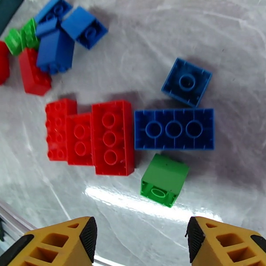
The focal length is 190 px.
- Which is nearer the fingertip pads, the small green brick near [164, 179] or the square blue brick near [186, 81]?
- The small green brick
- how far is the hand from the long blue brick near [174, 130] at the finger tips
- ~8.0 cm
